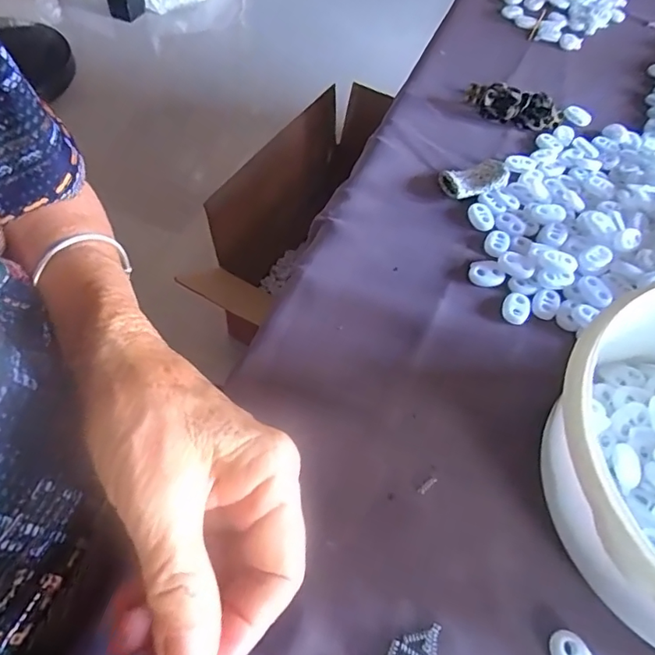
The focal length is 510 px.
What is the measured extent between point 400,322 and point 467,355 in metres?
0.04

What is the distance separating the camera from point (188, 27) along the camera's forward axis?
1582mm

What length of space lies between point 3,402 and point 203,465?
78 millimetres

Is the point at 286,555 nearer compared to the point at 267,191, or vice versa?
the point at 286,555

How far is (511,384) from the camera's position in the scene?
0.927 ft

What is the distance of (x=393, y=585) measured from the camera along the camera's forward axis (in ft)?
0.74

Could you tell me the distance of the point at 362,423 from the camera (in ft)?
0.86

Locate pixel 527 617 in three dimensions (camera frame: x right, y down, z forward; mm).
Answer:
(85, 123, 225)

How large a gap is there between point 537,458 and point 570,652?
0.263ft

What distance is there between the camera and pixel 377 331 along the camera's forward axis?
29.9cm

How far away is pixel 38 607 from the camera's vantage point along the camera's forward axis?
0.22 meters

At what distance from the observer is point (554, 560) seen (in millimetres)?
237

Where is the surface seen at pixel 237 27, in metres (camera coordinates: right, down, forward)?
(-0.295, -0.980, 1.601)

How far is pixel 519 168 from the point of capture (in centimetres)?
38.1

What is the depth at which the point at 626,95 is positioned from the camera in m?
0.45

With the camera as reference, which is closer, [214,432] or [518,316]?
[214,432]

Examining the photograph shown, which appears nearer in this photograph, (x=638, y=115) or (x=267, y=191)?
(x=638, y=115)

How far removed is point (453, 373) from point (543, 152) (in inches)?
8.44

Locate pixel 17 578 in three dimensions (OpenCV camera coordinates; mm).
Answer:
(-124, 100, 202)

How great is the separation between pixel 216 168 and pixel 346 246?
5.260 ft

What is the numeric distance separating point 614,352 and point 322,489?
0.532 ft

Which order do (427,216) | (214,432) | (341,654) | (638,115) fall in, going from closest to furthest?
(214,432)
(341,654)
(427,216)
(638,115)

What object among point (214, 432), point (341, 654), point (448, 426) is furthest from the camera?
point (448, 426)
